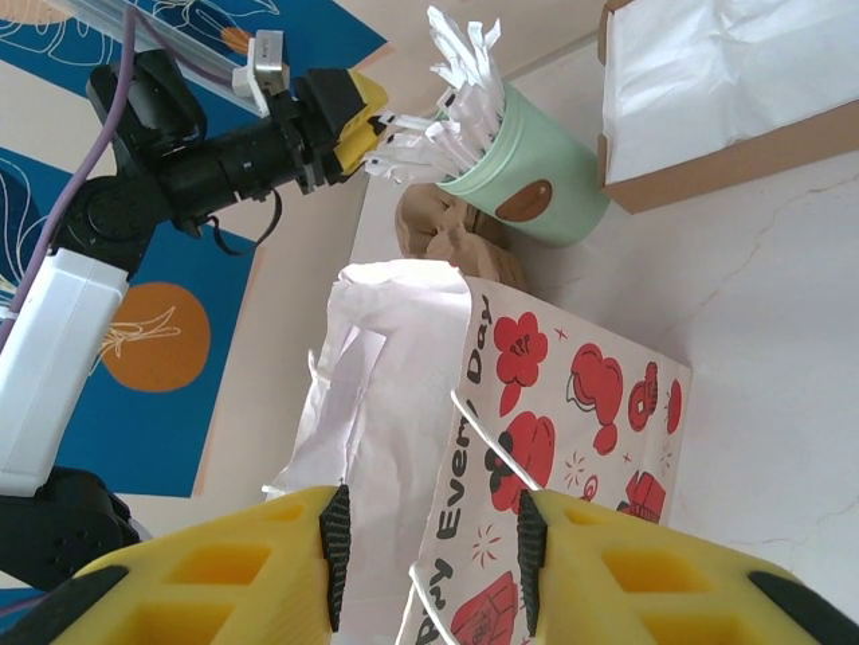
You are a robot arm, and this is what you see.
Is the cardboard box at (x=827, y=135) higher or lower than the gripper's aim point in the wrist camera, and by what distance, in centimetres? up 2.6 cm
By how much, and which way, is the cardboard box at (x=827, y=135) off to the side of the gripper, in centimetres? right 26.8 cm
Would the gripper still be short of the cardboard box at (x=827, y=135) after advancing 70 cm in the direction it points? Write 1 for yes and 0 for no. 0
